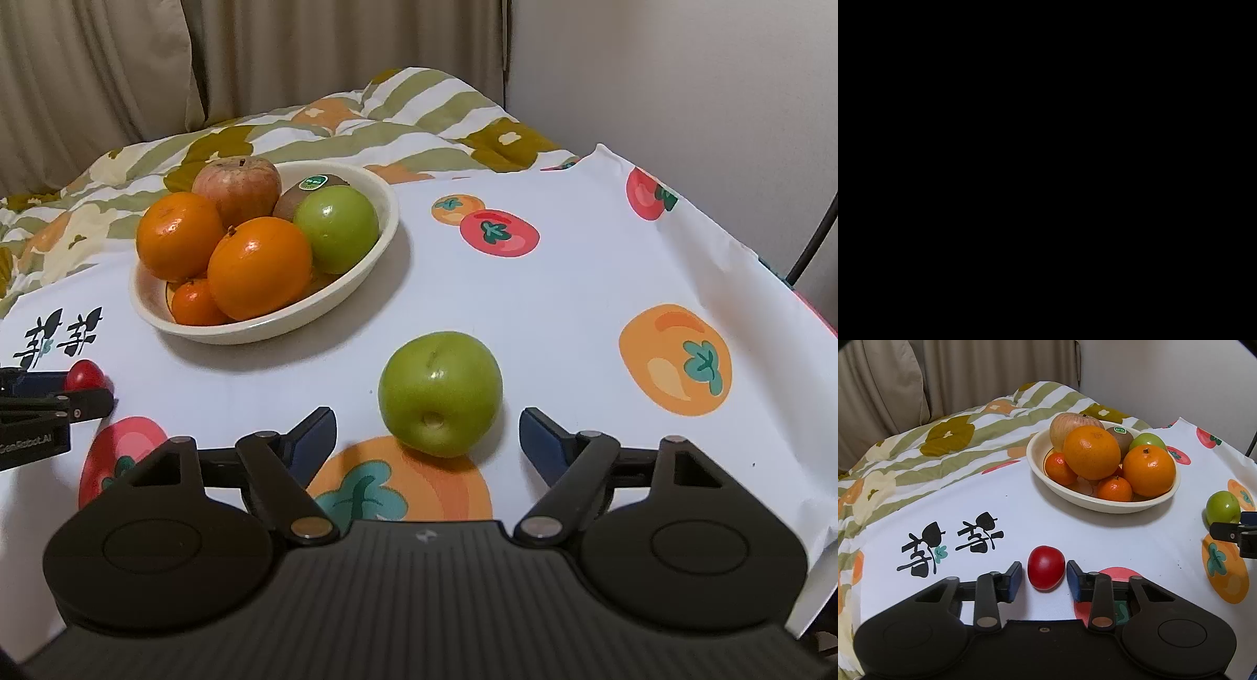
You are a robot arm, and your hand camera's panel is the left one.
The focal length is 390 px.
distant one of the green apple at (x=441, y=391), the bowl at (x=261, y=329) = The bowl.
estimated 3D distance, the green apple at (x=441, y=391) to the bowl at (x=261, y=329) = 10 cm.
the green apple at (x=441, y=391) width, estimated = 5 cm.
